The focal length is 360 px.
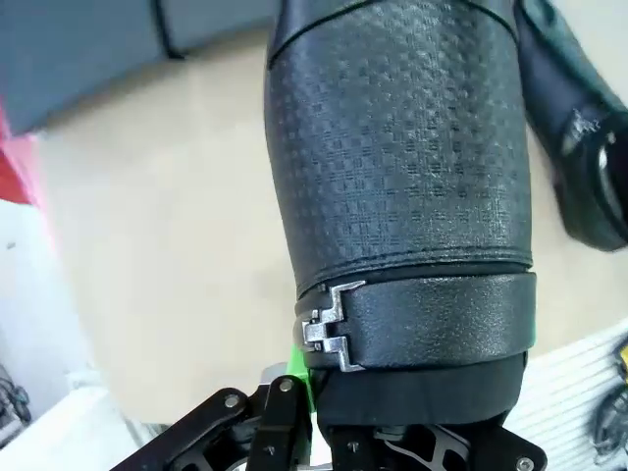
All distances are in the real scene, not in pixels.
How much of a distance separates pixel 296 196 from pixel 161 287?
1.031 feet

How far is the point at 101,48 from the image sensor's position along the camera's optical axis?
0.243 m

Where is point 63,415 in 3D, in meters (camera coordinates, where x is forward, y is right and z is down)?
(1.143, -1.109, 0.763)

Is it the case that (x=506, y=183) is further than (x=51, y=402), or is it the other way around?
(x=51, y=402)

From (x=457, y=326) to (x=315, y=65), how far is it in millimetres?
68

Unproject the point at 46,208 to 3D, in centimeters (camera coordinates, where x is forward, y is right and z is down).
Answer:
(34.6, -32.9, -4.1)

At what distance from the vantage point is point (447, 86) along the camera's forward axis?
71 millimetres

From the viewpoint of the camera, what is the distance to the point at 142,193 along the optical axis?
13.24 inches

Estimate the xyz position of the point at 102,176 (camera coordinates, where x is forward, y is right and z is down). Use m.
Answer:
(0.335, -0.232, -0.071)

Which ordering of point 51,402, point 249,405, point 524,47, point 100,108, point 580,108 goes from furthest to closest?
point 51,402, point 100,108, point 524,47, point 580,108, point 249,405

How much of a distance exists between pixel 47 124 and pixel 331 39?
16.71 inches

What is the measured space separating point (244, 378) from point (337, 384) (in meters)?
0.312

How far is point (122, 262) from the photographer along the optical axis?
35.1cm

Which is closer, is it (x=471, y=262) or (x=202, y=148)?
(x=471, y=262)

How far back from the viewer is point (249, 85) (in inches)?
12.29

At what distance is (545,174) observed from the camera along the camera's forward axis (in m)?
0.309

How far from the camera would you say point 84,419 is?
1167 mm

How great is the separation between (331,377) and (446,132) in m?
0.065

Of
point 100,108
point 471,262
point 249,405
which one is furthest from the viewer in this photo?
point 100,108

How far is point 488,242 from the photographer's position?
0.243 feet

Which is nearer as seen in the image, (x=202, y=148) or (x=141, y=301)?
(x=202, y=148)

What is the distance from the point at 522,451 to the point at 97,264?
0.416m

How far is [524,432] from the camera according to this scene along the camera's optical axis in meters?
0.498
